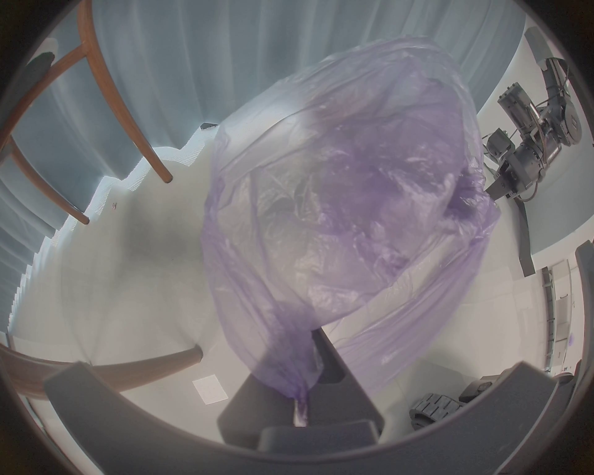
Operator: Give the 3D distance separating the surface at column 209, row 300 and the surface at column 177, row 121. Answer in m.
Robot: about 0.453 m
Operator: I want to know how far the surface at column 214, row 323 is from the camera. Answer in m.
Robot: about 0.242 m
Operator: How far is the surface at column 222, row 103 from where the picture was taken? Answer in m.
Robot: about 0.329 m
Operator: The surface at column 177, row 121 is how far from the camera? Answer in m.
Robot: about 0.299 m
